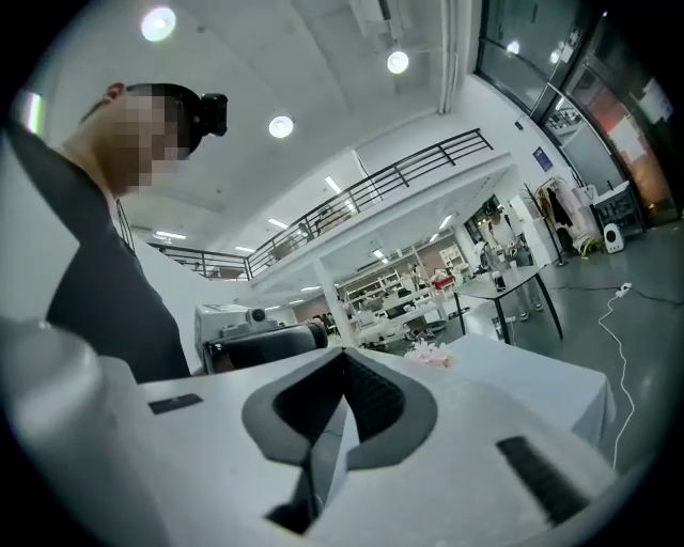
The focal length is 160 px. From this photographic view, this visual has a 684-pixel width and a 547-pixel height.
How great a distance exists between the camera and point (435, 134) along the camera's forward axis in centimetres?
317.8

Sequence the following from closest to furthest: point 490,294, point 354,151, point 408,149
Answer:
point 490,294, point 408,149, point 354,151

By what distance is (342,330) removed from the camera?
11.410 ft

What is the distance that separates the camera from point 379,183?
144.78 inches

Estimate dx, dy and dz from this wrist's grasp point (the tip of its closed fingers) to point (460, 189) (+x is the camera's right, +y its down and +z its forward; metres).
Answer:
(2.657, -1.850, 2.885)

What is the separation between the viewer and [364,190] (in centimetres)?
382.9

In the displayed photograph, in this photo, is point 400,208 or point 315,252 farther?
point 315,252

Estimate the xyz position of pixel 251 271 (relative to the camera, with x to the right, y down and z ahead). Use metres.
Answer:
(-3.009, 0.114, 4.863)

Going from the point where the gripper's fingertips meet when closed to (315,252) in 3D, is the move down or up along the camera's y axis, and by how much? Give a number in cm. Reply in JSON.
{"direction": "up", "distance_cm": 43.6}

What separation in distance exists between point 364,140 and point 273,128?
249.9 cm

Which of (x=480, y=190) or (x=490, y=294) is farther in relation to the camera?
(x=480, y=190)

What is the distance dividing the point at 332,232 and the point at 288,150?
2614mm

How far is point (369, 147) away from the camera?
3870 millimetres

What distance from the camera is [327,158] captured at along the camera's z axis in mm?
4114

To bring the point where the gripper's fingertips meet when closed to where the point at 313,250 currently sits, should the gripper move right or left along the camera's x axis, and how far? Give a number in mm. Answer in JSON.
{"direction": "left", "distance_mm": 722}

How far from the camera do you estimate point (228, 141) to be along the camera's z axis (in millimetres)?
2835

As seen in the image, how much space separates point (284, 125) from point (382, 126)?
8.520 feet

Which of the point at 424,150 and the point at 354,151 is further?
the point at 354,151

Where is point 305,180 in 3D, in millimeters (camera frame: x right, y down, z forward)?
(-1203, -2765, 4603)

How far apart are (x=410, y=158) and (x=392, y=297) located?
3368 millimetres

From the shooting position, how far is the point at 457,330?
227.9cm

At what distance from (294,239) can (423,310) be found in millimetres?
3740

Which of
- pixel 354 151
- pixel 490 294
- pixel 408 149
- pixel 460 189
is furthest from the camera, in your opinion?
pixel 354 151

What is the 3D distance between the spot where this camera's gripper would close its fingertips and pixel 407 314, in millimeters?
3917

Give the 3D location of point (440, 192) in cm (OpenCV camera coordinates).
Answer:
(207.9, -161.9, 296.4)

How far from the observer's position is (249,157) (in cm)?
342.5

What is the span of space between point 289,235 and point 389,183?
9.914 feet
